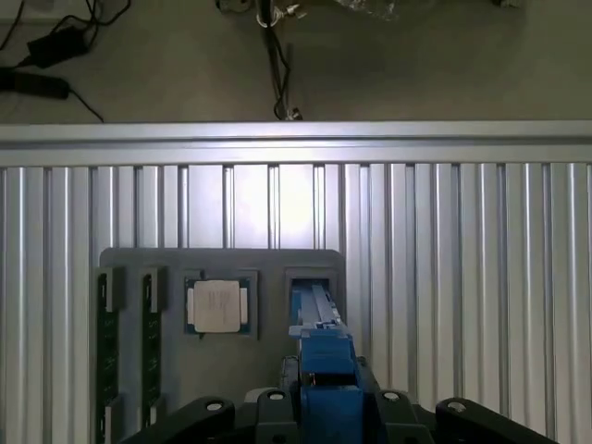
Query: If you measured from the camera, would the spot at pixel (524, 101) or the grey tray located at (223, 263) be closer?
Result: The grey tray located at (223, 263).
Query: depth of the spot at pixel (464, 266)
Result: 0.315 meters.
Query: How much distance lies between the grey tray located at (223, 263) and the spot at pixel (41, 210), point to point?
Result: 0.167 meters.
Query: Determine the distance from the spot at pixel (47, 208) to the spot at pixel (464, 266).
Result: 0.370 meters.
